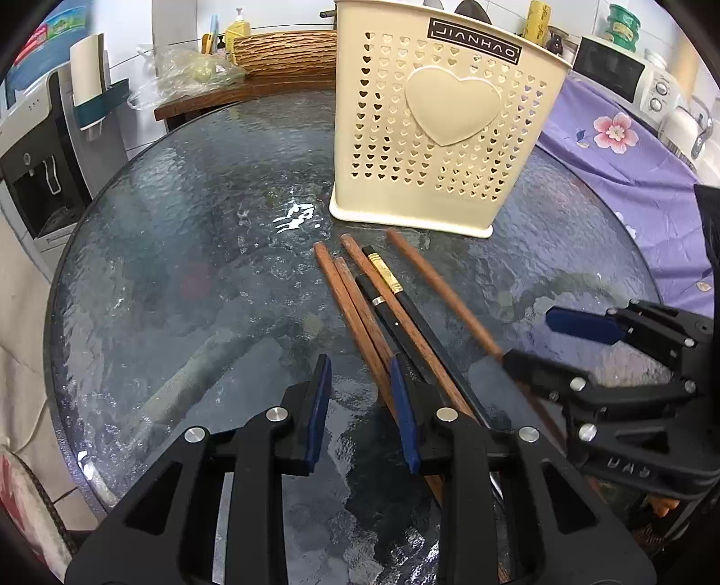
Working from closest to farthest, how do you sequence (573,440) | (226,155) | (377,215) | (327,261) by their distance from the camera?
(573,440) → (327,261) → (377,215) → (226,155)

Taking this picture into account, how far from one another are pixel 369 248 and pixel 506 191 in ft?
0.360

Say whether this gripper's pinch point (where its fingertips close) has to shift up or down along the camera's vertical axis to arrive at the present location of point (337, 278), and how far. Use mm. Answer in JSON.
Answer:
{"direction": "up", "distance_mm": 42}

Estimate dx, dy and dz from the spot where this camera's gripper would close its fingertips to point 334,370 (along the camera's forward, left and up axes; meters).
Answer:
(0.005, 0.013, -0.005)

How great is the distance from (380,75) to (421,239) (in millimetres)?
119

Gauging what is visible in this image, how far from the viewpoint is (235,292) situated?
0.157 m

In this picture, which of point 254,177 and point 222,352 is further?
point 254,177

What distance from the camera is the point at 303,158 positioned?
0.262m

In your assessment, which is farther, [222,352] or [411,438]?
[222,352]

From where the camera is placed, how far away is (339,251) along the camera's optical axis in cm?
18.4

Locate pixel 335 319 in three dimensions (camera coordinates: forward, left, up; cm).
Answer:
(15.3, 1.4, -1.6)

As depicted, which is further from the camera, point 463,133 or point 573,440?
point 463,133

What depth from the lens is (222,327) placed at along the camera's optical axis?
0.465ft

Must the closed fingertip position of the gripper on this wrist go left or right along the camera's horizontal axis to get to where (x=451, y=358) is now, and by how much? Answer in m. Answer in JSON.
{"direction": "right", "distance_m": 0.051}

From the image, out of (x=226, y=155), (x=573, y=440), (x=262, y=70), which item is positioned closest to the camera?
(x=573, y=440)

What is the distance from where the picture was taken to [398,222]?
201 mm

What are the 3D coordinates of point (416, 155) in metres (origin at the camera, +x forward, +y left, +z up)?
(0.157, -0.036, 0.085)

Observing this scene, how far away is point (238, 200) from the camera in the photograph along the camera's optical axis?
21.1 centimetres

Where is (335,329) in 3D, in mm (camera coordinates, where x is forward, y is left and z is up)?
(149, 14, -21)

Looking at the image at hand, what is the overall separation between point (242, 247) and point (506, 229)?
0.222 meters

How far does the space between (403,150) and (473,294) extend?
0.338 ft

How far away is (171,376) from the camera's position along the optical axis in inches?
4.70

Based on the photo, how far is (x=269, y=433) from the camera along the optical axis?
0.069m

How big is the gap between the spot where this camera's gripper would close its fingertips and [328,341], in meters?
0.023

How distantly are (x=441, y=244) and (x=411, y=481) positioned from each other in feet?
0.525

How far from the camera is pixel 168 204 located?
0.204 meters
